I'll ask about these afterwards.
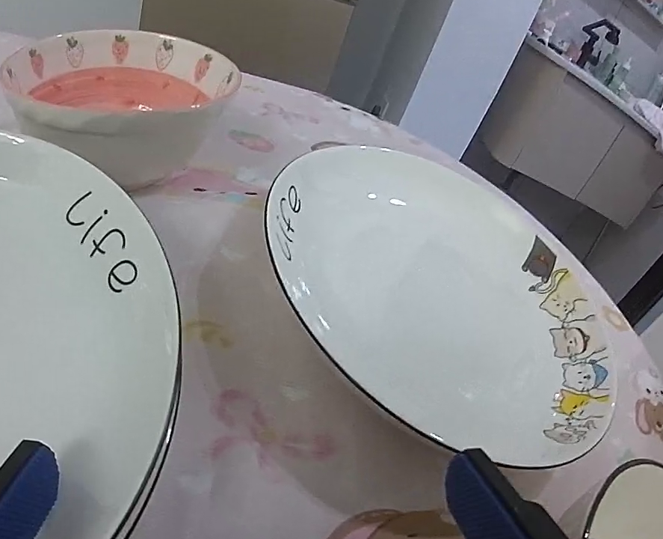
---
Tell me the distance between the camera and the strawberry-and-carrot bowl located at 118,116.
15.9cm

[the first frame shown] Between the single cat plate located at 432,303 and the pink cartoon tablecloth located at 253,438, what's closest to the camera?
the pink cartoon tablecloth

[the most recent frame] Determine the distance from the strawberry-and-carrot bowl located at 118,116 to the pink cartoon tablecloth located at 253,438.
13.3cm

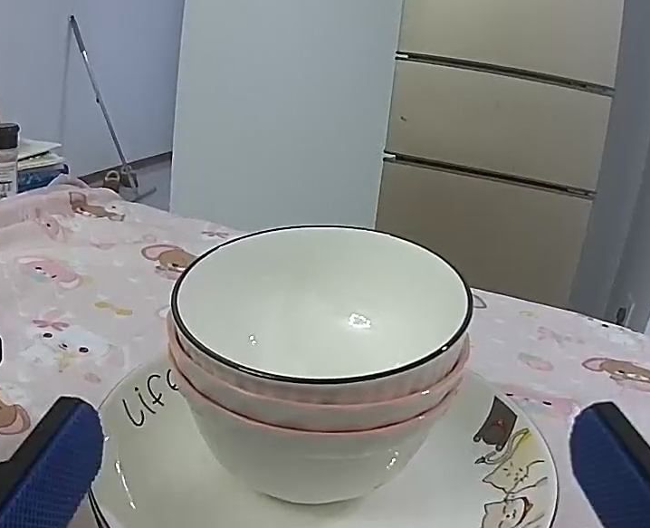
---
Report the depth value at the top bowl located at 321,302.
25.4cm

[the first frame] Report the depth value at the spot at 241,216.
22.9cm

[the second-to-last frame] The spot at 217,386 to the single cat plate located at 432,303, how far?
12.7cm

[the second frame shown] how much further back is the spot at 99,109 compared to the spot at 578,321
273.6cm

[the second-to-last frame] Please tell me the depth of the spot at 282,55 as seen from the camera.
110.8cm

